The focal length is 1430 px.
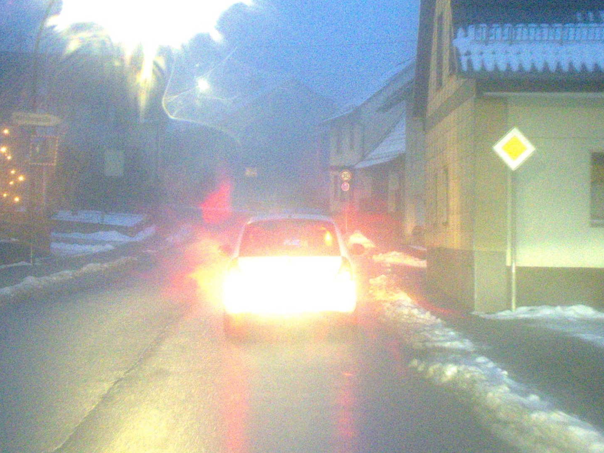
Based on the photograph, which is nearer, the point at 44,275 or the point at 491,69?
the point at 491,69

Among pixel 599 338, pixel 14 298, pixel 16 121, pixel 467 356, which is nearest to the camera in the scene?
pixel 467 356

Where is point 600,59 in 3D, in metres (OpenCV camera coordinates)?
(3.89, -2.16, 18.57)

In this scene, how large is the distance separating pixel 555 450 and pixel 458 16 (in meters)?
14.7

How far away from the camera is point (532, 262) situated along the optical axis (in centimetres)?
1892

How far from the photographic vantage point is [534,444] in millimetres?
8882

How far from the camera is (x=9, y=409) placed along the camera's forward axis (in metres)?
11.1

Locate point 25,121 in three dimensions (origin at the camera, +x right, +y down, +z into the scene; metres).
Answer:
(-6.64, -2.50, 34.64)

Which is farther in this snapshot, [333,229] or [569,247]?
[569,247]

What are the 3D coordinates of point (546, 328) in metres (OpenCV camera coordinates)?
(2.85, 1.18, 16.64)

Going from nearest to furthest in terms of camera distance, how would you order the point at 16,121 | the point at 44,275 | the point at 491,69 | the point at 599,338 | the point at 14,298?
the point at 599,338, the point at 491,69, the point at 14,298, the point at 44,275, the point at 16,121

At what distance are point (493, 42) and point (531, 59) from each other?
716 mm

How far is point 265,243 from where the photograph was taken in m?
16.2

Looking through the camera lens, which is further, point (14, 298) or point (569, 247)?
point (14, 298)

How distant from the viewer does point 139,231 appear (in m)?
56.5

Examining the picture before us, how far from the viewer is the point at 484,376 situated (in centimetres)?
1139

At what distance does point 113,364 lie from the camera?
14060 mm

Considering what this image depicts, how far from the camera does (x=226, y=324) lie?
1604 centimetres

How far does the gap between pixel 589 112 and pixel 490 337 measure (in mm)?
4335

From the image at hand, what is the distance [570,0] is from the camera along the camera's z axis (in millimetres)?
18078

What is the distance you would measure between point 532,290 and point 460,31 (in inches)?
214

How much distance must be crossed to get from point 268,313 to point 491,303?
4.03m

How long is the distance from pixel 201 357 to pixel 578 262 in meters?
6.61
